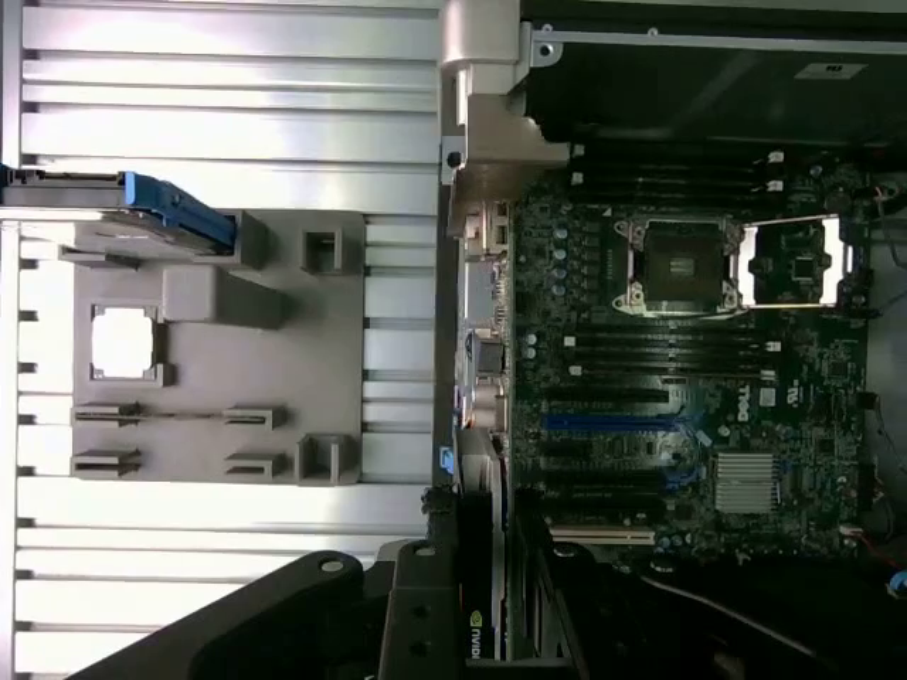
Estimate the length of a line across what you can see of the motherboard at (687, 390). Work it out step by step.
Actual size ≈ 29.1 cm
Edge pixels: (685, 162), (689, 554)
Size in the image = √((689 - 685)² + (554 - 162)²) = 392 px
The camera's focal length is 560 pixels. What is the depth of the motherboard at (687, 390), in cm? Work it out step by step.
Depth = focal length · actual size / size in the image = 560 · 29.1 / 392 = 41.6 cm
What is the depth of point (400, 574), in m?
0.100
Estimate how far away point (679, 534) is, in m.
0.412
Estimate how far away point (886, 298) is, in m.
0.420
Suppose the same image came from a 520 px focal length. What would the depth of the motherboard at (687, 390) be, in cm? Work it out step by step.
Depth = focal length · actual size / size in the image = 520 · 29.1 / 392 = 38.6 cm
